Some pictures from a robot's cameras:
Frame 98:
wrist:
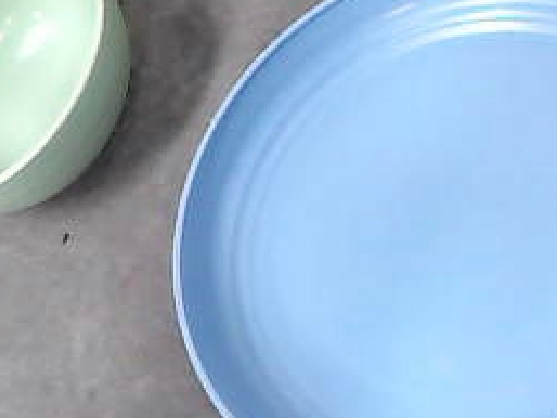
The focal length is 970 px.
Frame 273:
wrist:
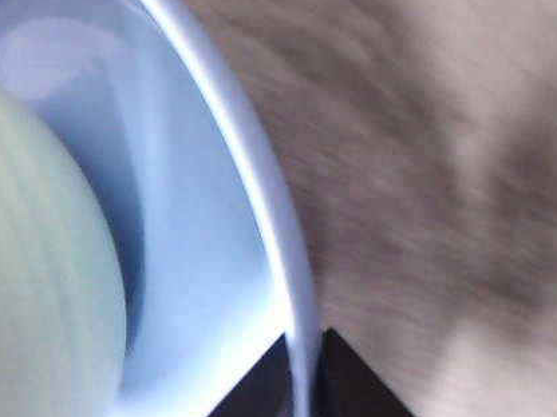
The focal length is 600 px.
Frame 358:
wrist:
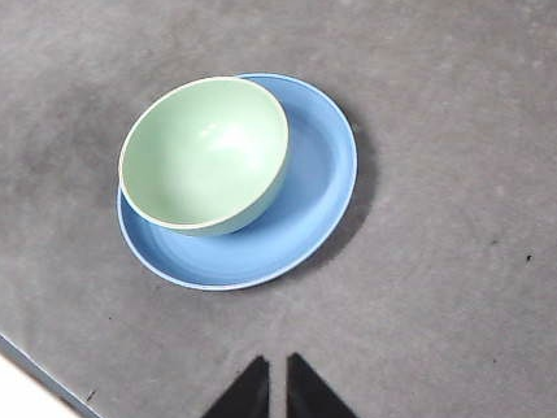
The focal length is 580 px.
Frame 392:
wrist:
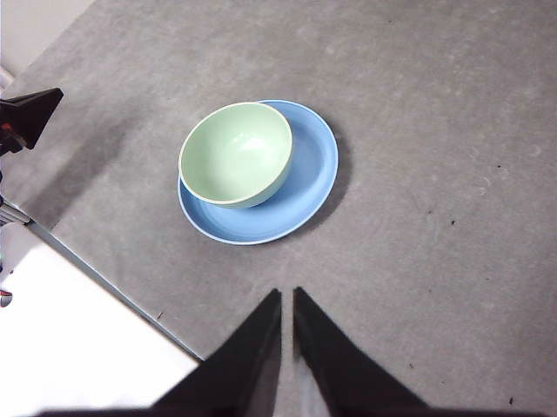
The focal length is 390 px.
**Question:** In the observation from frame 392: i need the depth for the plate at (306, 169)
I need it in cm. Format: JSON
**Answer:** {"value_cm": 46.5}

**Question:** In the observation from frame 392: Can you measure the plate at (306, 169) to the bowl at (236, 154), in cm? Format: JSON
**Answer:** {"value_cm": 9.3}

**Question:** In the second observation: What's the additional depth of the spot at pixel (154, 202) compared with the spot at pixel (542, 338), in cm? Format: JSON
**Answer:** {"value_cm": 3.0}

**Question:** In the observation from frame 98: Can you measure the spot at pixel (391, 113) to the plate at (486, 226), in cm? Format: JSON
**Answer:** {"value_cm": 5.8}

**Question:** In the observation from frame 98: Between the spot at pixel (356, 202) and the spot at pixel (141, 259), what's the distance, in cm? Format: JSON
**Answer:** {"value_cm": 9.7}

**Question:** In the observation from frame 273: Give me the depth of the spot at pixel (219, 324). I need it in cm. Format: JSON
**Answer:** {"value_cm": 14.2}

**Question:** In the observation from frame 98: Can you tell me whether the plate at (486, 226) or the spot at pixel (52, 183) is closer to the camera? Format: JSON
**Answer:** {"value": "plate at (486, 226)"}

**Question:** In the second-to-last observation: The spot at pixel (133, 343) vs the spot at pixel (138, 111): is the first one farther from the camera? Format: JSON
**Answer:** {"value": false}

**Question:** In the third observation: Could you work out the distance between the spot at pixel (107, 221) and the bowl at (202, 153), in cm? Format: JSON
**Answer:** {"value_cm": 10.3}

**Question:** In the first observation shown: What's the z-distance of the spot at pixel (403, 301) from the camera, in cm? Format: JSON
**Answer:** {"value_cm": 33.7}

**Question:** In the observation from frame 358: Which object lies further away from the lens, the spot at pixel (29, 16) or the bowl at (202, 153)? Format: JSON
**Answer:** {"value": "spot at pixel (29, 16)"}

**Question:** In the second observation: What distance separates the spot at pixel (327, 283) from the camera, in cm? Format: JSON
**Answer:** {"value_cm": 14.6}

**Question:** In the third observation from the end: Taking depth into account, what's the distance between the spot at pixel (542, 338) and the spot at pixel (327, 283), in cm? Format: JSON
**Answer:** {"value_cm": 5.0}

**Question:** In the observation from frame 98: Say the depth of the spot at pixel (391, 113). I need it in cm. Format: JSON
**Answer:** {"value_cm": 36.4}

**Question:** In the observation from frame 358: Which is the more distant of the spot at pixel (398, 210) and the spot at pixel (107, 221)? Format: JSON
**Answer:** {"value": "spot at pixel (107, 221)"}

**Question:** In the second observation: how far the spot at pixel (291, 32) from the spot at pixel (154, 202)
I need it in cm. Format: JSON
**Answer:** {"value_cm": 5.1}

